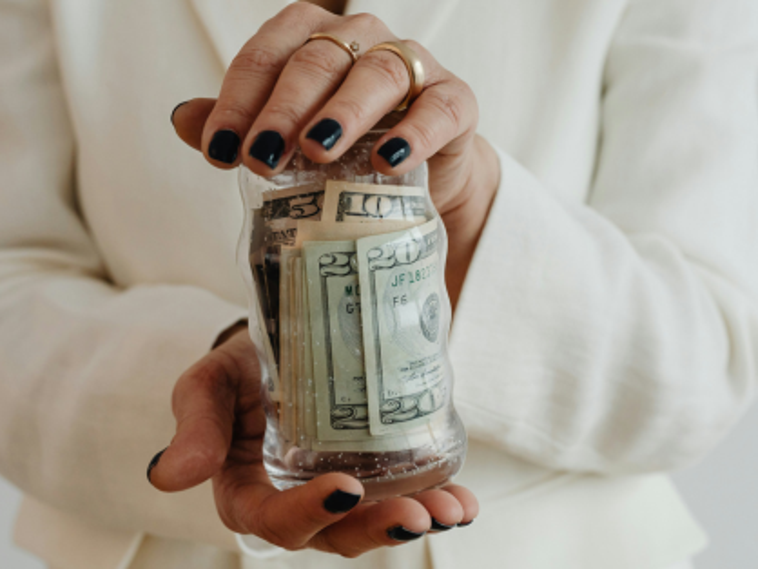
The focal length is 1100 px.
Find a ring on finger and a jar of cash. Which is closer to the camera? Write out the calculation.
Ring on finger: at (412, 69), depth ~ 34.0 cm
Jar of cash: at (352, 323), depth ~ 37.5 cm
Comparison: 34.0 < 37.5
Closer: ring on finger
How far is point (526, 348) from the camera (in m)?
0.490
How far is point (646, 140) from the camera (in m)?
0.546
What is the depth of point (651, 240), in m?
0.529
